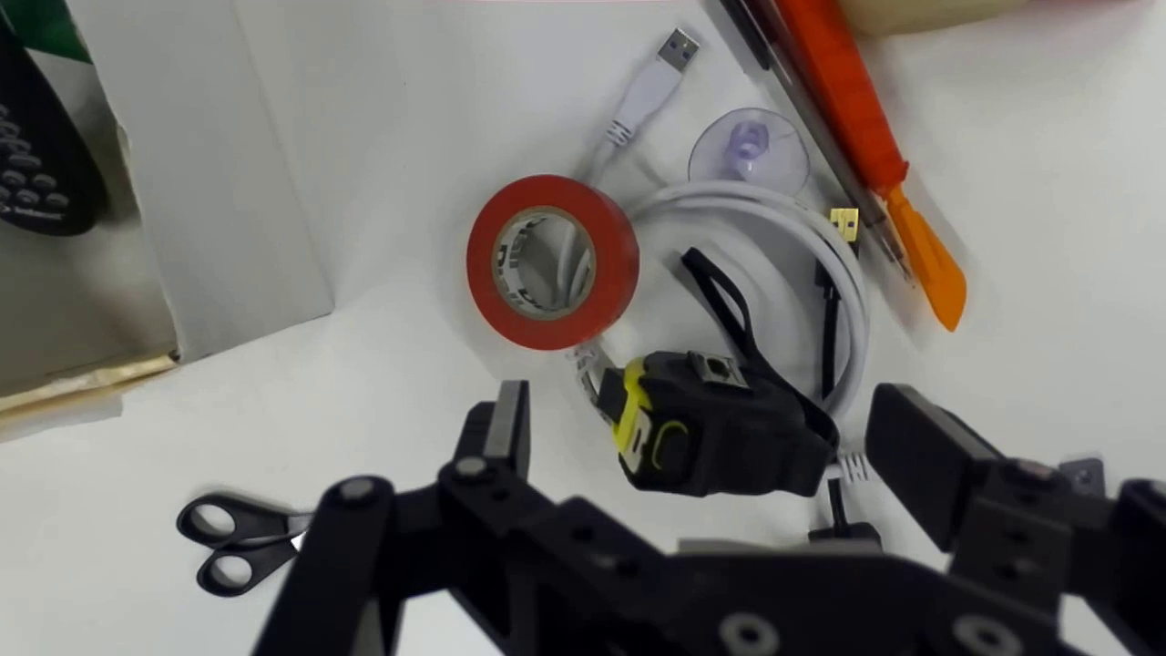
The round red tape roll measures 6.8 cm across.
